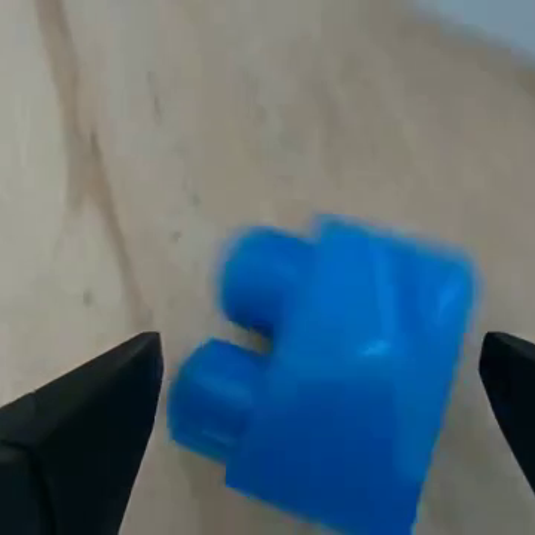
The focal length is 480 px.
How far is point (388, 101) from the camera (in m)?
0.166
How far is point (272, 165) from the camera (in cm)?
16.0
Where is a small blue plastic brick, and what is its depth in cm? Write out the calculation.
Pixel: (314, 415)
Opposite edges: (278, 506), (358, 224)
Span in the image = √((358 - 278)² + (506 - 224)²) = 293 px
True span ≈ 6.4 cm
Depth = focal length × true span / span in the image = 480 × 6.4 / 293 = 10.5 cm
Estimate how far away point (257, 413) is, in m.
0.103
